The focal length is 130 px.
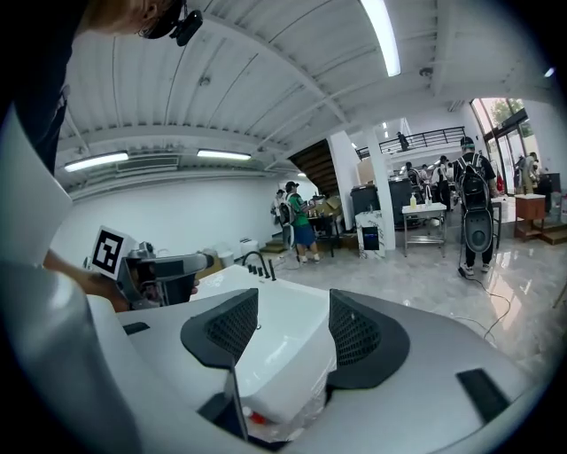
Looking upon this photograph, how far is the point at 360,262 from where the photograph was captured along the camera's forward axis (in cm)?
216.6

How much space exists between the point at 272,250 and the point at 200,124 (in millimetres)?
3482

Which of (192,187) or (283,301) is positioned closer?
(283,301)

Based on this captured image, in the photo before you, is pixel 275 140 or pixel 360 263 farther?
pixel 275 140

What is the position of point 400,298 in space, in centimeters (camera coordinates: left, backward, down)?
(-121.6, -110.7, 80.7)

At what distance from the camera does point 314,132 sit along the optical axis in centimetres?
271.2

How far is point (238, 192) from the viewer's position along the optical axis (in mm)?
4074

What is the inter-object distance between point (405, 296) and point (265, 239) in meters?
4.175

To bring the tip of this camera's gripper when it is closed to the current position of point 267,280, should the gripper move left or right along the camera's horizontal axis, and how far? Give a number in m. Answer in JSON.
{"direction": "left", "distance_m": 0.192}

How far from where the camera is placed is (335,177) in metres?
4.187

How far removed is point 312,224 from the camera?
3.090m

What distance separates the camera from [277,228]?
516.0cm

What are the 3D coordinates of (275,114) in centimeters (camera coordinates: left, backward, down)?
(26.1, -205.4, -203.6)

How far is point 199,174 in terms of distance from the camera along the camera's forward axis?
2825mm

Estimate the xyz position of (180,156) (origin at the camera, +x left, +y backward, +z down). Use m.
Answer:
(2.530, -2.369, -1.580)

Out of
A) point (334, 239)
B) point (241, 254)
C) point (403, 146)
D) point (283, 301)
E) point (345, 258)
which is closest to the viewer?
point (283, 301)

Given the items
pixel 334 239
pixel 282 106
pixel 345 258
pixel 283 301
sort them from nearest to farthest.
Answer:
pixel 283 301 → pixel 282 106 → pixel 345 258 → pixel 334 239

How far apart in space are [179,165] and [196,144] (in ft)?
3.393

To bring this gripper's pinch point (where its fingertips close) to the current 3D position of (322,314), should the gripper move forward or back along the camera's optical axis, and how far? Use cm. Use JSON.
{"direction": "forward", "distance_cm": 52.6}

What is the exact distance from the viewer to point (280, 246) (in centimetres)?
404.6

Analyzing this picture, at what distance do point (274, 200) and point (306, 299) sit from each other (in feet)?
14.781

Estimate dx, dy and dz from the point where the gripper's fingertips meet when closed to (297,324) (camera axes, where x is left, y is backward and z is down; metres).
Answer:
(-0.044, -0.497, 0.470)

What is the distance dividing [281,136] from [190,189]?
269.5cm

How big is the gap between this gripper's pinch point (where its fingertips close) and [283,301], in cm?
85.9

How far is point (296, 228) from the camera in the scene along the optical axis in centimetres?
242.1

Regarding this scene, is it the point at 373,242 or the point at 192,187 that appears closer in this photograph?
the point at 373,242

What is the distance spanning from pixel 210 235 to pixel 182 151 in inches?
86.04
